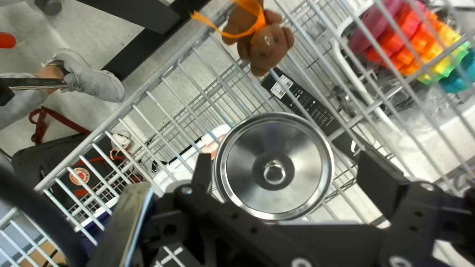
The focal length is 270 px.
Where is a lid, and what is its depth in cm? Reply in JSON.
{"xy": [252, 148], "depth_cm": 24.7}
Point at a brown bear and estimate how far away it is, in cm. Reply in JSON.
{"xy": [269, 46], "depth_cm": 21.2}
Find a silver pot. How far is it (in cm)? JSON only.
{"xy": [331, 163], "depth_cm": 23.5}
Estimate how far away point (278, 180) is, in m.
0.254
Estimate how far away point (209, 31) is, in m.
0.237
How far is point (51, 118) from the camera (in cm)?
103.6
